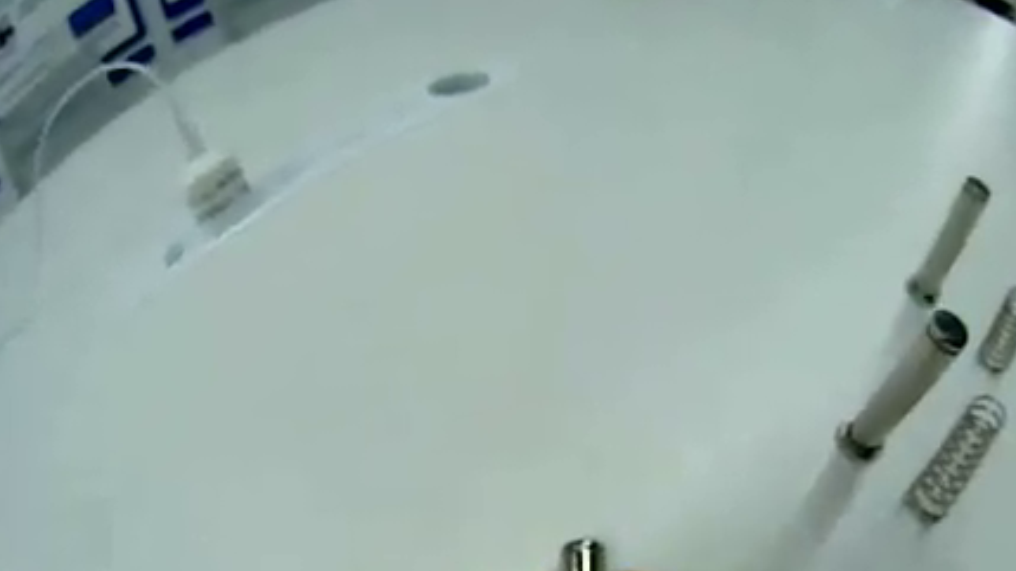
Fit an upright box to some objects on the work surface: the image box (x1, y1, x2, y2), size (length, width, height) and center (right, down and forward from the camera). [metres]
- metal cylinder: [838, 310, 969, 462], [0.014, 0.011, 0.058], [0.101, 0.027, 0.101] m

